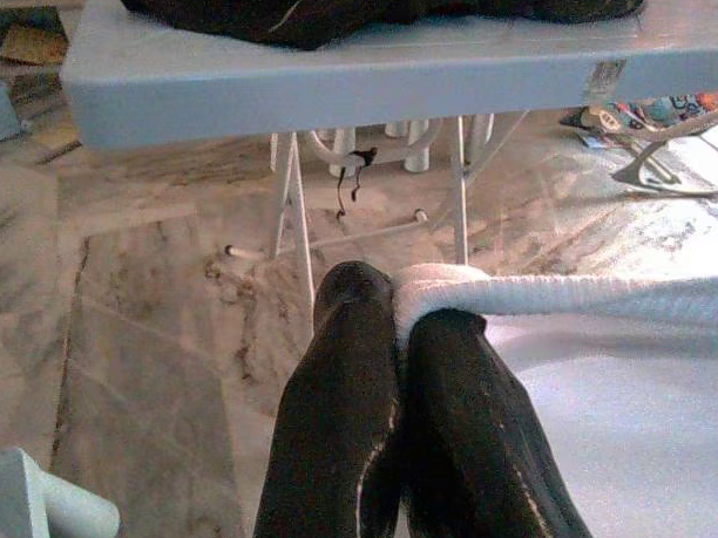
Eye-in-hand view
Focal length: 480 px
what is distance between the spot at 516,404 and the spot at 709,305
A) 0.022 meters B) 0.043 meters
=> B)
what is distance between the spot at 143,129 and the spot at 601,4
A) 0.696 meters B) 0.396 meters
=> B)
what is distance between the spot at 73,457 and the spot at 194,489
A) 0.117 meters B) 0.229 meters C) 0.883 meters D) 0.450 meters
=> B)
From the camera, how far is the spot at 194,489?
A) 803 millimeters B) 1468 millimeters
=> A)
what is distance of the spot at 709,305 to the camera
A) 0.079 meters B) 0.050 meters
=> A)
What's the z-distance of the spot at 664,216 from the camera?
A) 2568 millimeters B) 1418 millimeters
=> B)
